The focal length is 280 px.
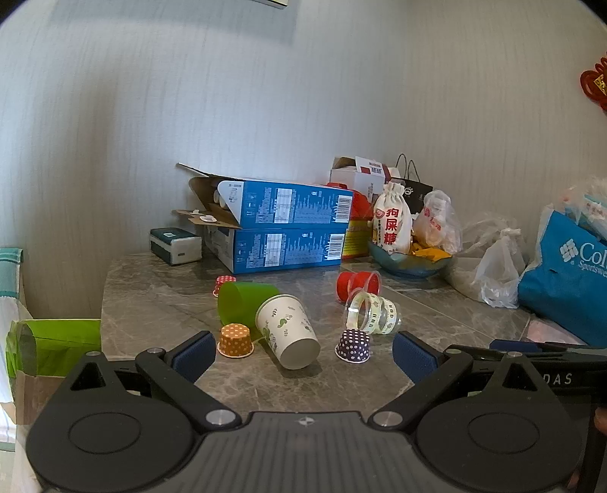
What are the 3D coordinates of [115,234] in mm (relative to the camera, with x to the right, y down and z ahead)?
(-508, -91, 643)

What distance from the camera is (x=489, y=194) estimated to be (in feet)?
2.886

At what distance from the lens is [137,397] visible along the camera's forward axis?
61mm

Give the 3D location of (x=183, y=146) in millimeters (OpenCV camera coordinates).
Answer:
(-331, -336, 681)

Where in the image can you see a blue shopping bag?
(565, 273)

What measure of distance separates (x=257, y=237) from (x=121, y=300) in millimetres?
316

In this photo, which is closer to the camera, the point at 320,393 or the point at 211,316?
the point at 320,393

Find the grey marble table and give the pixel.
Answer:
(159, 303)

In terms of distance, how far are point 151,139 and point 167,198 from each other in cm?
17.3

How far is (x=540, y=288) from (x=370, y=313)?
515 millimetres

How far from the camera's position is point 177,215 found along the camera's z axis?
0.737m

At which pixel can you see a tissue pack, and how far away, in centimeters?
(175, 245), 61.5 centimeters

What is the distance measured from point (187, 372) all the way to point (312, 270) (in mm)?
611

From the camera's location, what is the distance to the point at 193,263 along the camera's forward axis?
655mm

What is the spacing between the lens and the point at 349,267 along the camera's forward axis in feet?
2.536

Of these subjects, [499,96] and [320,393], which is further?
[499,96]

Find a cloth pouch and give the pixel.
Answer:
(392, 221)

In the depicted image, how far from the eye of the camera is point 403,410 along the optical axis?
0.204ft

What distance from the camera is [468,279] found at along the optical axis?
0.633 m

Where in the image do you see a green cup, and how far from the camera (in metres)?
(244, 303), 0.382 metres

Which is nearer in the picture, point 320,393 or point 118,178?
point 320,393

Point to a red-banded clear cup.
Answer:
[359,284]

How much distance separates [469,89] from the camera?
84.2 cm
